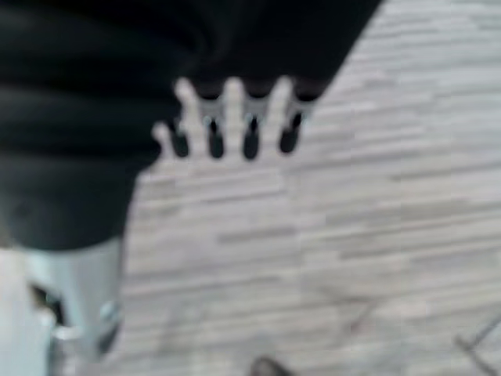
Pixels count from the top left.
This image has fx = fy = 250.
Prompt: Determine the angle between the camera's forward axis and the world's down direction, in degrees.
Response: 26

